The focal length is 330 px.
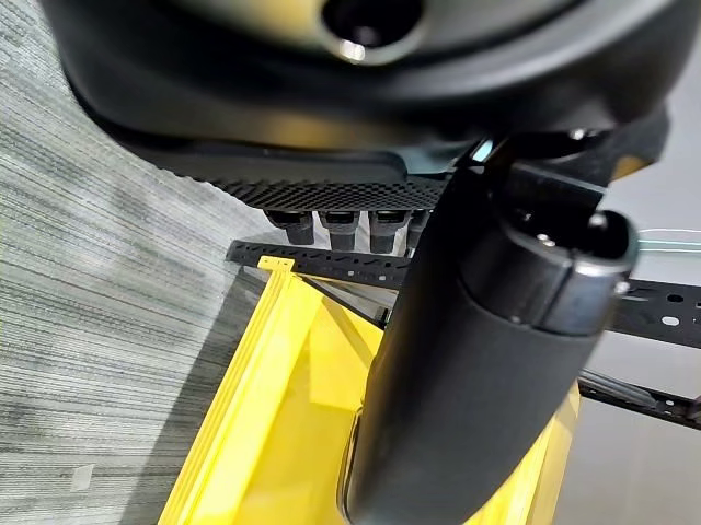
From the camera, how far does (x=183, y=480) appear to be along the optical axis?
0.483 meters

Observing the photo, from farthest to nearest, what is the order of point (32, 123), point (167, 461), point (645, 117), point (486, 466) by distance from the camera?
point (167, 461) → point (32, 123) → point (486, 466) → point (645, 117)

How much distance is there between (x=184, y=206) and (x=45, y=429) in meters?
0.403

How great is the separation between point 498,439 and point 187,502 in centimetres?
55.2

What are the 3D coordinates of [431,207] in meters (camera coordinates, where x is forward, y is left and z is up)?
(0.100, -0.020, 0.022)

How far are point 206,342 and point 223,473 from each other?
0.257 metres

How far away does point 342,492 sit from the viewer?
96 mm

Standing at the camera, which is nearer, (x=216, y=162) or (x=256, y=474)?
(x=216, y=162)

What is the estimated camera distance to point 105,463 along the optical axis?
565 mm

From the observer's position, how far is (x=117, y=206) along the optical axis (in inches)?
20.54

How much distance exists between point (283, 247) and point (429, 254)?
1.729 ft

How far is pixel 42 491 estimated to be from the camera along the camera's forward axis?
504 millimetres

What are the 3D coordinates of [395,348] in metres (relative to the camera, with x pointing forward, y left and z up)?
(0.071, -0.006, -0.015)

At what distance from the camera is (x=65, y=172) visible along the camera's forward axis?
0.469 meters

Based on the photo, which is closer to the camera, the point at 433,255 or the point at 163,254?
the point at 433,255

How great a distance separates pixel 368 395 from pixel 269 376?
1.601 ft

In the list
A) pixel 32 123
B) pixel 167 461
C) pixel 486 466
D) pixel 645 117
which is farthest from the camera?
pixel 167 461

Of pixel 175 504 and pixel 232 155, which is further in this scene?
pixel 175 504

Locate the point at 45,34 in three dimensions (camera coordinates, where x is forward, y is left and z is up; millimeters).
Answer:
(427, 429, 333)

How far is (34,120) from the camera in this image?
0.436 meters

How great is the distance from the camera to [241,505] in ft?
1.722

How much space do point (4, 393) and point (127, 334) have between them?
0.162 metres

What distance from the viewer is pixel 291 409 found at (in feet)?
1.874
